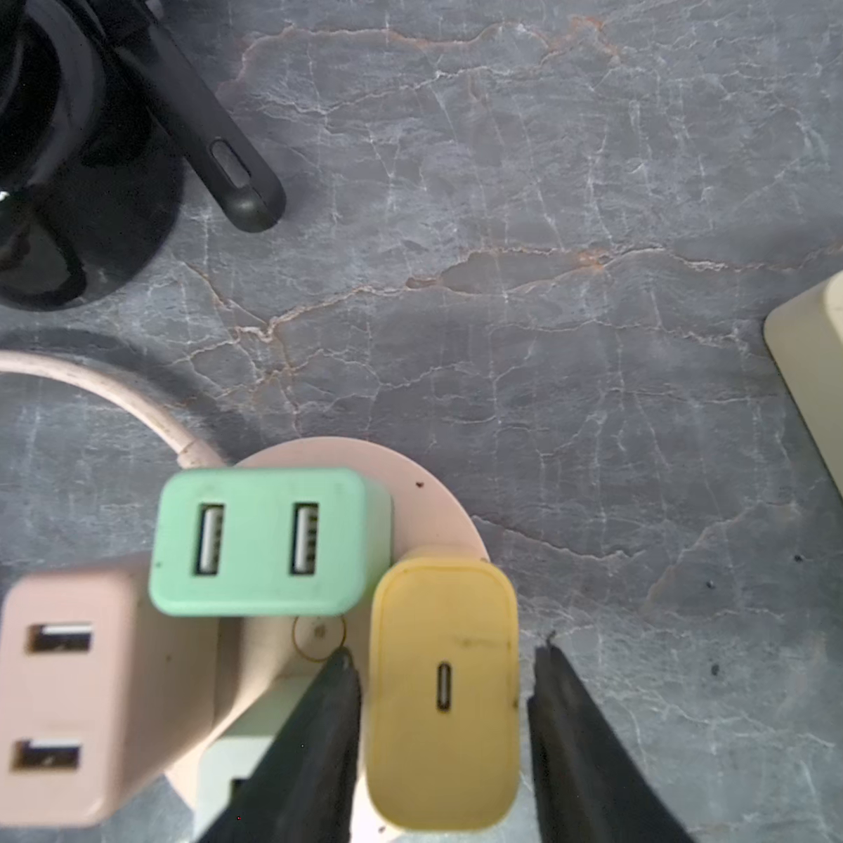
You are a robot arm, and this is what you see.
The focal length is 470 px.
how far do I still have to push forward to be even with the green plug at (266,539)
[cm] 0.6 centimetres
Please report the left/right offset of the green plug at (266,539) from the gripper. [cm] 3.3 centimetres to the left
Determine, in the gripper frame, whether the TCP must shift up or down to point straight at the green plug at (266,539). up
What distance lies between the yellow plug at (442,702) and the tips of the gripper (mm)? 14 millimetres
